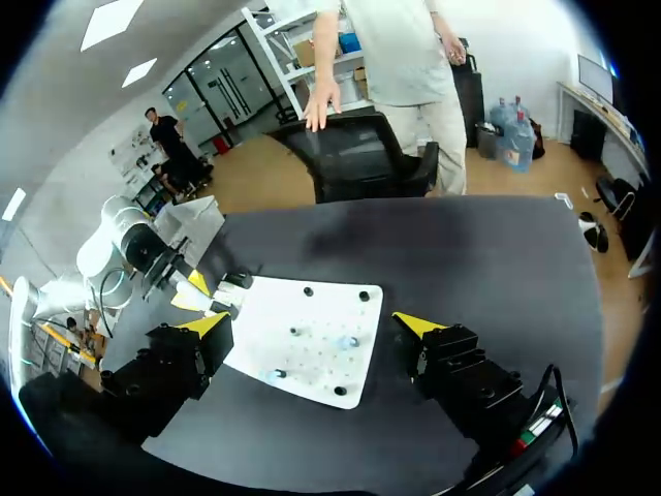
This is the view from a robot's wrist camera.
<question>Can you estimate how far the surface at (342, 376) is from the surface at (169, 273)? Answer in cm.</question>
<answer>Approx. 30 centimeters</answer>
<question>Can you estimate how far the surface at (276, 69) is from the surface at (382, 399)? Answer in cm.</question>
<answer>Approx. 201 centimeters</answer>
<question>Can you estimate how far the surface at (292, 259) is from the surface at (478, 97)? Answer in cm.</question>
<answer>Approx. 189 centimeters</answer>
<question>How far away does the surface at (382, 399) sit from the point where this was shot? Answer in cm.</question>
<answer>Approx. 18 centimeters</answer>
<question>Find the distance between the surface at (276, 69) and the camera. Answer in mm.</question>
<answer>Approx. 1364 millimeters</answer>
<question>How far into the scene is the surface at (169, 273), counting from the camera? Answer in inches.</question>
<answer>Approx. 12 inches</answer>
